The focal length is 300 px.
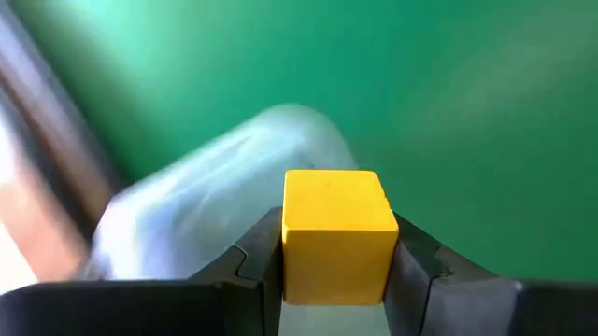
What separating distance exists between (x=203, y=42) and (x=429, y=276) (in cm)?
22.0

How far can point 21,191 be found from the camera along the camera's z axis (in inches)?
10.32

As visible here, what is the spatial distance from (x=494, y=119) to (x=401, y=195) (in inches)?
2.84

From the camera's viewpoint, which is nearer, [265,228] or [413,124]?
[265,228]

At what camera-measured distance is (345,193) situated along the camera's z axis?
9.0 cm

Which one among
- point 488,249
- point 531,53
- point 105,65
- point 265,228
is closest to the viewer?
point 265,228

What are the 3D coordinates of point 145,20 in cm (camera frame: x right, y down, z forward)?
(-11.9, -11.6, 23.0)

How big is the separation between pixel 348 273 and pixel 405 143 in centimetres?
13.5

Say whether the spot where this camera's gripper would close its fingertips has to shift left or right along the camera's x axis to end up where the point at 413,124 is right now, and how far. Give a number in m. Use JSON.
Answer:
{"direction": "right", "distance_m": 0.062}

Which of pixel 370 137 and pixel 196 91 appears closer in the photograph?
pixel 370 137

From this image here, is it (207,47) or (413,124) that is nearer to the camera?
(413,124)

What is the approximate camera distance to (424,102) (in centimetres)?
19.0

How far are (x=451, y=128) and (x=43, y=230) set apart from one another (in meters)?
0.34

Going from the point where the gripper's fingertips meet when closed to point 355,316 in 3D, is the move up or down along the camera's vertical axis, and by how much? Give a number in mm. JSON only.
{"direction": "down", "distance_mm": 88}

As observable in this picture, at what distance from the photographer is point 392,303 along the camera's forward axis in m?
0.08

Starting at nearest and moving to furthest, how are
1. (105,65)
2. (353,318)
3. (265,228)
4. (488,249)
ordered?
(265,228) < (488,249) < (353,318) < (105,65)

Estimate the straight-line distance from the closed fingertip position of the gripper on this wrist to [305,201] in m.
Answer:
0.03

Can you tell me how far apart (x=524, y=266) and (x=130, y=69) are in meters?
0.32

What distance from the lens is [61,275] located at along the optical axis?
27.3 centimetres

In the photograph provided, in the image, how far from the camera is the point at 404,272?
0.07 metres

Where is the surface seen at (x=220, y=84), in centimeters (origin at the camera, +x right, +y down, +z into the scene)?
(-5.9, -6.3, 22.2)

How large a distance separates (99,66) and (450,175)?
0.922 feet

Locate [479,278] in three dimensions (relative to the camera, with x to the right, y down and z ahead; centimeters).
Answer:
(3.6, 2.2, 6.1)

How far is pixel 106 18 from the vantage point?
0.24 metres

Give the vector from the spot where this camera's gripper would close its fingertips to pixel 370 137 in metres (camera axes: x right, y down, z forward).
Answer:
(0.036, -0.041, 0.092)

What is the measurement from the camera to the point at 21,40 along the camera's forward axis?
0.809ft

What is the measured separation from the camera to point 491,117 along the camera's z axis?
182 millimetres
